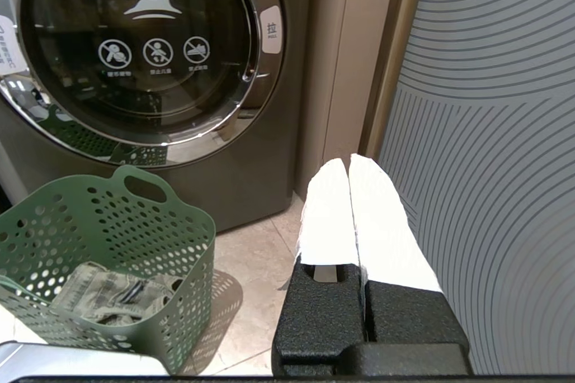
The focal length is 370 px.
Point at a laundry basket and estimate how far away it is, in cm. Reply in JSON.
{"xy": [81, 221], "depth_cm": 83.0}
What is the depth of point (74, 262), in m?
0.851
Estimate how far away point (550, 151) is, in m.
0.409
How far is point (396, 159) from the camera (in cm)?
61.2
